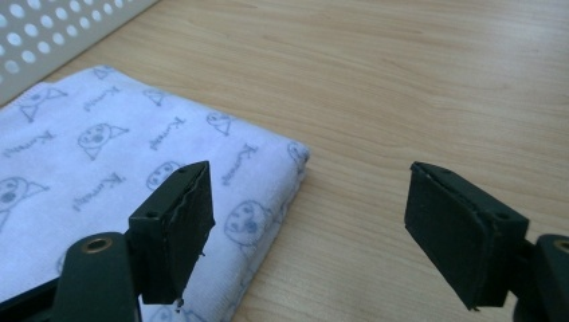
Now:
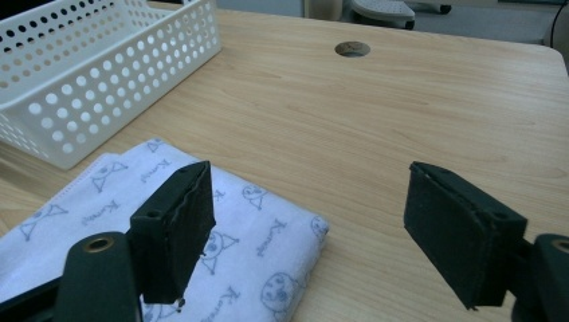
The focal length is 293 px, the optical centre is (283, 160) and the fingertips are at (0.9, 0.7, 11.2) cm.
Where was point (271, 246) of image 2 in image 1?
[239, 172]
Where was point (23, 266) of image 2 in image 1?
out of view
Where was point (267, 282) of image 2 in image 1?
[233, 212]
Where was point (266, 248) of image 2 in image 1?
[233, 176]
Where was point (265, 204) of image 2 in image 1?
[233, 129]
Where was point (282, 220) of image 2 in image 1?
[253, 144]
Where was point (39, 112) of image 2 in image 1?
out of view
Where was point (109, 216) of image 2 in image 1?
[41, 148]
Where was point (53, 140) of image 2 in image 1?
out of view
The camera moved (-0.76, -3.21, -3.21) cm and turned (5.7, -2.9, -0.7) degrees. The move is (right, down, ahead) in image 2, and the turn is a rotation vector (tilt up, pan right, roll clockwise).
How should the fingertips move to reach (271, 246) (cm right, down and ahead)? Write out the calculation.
Match in image 1: (239, 172)
Lens distortion: small
Without the rotation = (239, 172) rotated by (-5.7, 2.9, 0.7) degrees = (253, 201)
Disparity in y = 201 - 246 = -45 px
Pixels from centre = 201 - 160 = 41 px
Depth = (focal length × move down - pixels from centre × move ahead) / disparity = (293 × (-3.21) - 41 × (-3.21)) / (-45) = (-940.53 - (-131.61)) / (-45) = -808.92 / (-45) = 18.0 cm
Right of the camera = (x - centre x) × depth / focal length = (271 - 283) × 18.0 / 293 = -0.7 cm
Down from the camera = (y - centre y) × depth / focal length = (246 - 160) × 18.0 / 293 = 5.3 cm
From the fingertips = (right, down, depth) - fingertips = (-0.7, 5.3, 18.0) - (0.9, 0.7, 11.2) = (-1.6, 4.6, 6.8) cm
Would closing now pinch that exact spot? no
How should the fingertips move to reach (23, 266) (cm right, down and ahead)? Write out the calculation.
Match in image 1: out of view, so can't triangulate
Depth by eye ≈ 18.2 cm
Right of the camera ≈ -16.3 cm
Down from the camera ≈ 6.6 cm
From the fingertips = (right, down, depth) - fingertips = (-16.3, 6.6, 18.2) - (0.9, 0.7, 11.2) = (-17.2, 5.9, 7.0) cm
Would closing now pinch that exact spot? no
